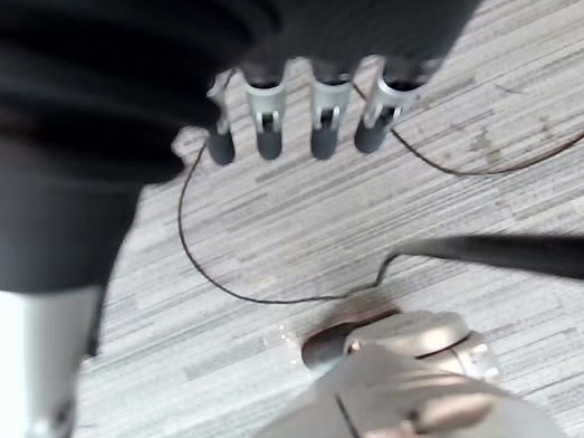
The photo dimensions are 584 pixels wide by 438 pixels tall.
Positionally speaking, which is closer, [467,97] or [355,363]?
[355,363]

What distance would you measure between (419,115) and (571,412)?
53.7 cm

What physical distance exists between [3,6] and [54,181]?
0.039 meters

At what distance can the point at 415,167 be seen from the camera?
0.631m

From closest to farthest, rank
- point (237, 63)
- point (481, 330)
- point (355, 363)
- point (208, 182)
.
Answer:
point (237, 63)
point (355, 363)
point (481, 330)
point (208, 182)

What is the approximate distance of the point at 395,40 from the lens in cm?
6.9

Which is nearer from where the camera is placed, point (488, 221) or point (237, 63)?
point (237, 63)

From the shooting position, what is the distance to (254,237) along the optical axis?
0.647 metres

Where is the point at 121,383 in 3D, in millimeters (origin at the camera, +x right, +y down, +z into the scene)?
(-331, 320, 615)

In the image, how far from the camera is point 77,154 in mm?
83

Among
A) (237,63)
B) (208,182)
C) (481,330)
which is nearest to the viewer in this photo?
(237,63)

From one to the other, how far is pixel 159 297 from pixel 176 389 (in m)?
0.175

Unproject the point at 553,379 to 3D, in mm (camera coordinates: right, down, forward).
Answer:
(413, 254, 541)

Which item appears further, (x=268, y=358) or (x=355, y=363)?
(x=268, y=358)

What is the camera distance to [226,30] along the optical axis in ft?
0.203

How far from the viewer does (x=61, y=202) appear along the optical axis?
9.1 centimetres

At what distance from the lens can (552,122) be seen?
1.918ft

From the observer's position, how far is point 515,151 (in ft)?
1.921

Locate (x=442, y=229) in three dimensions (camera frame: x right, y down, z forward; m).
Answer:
(0.261, 0.019, 0.598)

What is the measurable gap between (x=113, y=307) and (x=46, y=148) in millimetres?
677

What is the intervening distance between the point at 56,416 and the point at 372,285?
0.528m

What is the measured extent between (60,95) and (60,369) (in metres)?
0.105

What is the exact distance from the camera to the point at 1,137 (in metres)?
0.077
